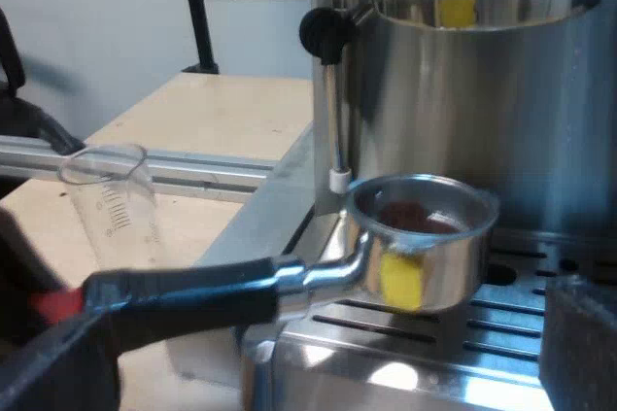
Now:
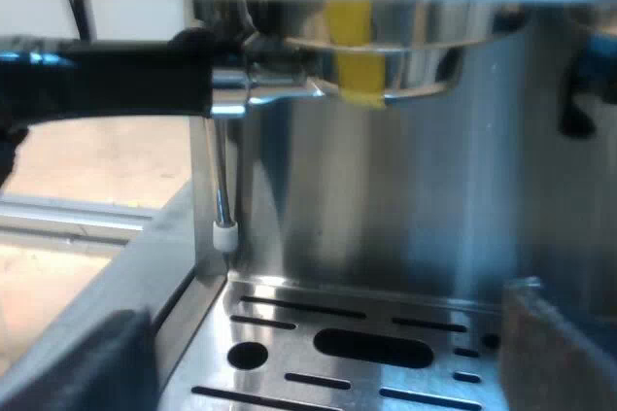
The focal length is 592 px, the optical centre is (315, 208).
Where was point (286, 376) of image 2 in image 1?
hidden
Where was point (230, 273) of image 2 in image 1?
[342, 211]
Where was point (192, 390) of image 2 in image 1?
hidden
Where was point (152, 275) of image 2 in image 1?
[279, 213]
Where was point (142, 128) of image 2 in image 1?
[251, 89]
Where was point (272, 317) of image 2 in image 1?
hidden
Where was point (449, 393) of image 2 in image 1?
[528, 304]
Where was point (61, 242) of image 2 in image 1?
[197, 189]
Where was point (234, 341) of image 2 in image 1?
hidden
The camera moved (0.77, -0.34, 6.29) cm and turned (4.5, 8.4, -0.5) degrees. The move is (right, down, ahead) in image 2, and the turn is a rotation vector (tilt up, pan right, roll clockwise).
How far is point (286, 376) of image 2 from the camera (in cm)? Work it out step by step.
Same point in image 1: hidden, so can't triangulate
Depth by eye ~ 26.1 cm
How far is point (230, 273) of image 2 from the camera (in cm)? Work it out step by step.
Same point in image 1: (342, 211)
Lens distortion: small
Corrected for the turn = (342, 211) rotated by (-4.5, -8.4, 0.5) degrees = (255, 258)
Disparity in x = 255 - 230 = 25 px
Pixels from centre = 255 - 315 = -60 px
Depth = (focal length * move right - pixels from centre * move ahead) / disparity = (592 * 0.77 - (-60) * 6.29) / 25 = (455.84 - (-377.4)) / 25 = 833.24 / 25 = 33.3 cm
